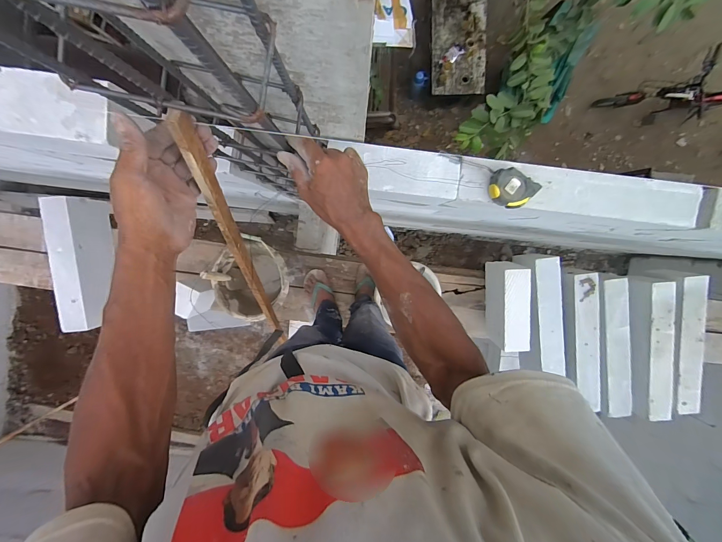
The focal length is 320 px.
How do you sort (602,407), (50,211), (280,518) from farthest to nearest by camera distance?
(602,407) > (50,211) > (280,518)

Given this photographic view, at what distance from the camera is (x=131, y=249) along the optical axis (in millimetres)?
336

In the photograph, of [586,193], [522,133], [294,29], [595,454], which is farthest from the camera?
[522,133]

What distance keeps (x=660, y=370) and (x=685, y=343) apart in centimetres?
15.4

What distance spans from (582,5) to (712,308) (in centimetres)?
185.7

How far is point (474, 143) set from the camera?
6.247 feet

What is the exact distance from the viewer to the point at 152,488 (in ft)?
1.035

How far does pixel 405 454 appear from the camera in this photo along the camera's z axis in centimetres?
26.7

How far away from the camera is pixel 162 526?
0.224 m

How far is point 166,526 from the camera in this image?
22.3 cm

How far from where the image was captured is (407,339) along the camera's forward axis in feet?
1.389

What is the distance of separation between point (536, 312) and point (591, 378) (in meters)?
0.378

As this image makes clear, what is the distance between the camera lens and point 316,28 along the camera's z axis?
348 mm

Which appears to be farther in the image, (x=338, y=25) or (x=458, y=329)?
(x=458, y=329)

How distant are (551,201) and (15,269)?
2138 millimetres

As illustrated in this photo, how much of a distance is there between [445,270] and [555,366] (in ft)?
2.000

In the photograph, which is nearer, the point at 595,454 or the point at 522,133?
the point at 595,454

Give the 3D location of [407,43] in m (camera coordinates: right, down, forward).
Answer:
(0.257, -1.245, 1.775)

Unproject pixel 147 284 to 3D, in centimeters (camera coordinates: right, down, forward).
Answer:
(-22.7, 1.5, 34.5)

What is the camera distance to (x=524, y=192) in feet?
2.358

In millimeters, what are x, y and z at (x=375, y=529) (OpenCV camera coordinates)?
(9, 163, 205)

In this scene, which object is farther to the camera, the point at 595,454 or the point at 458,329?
the point at 458,329

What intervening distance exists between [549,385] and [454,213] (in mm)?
1339
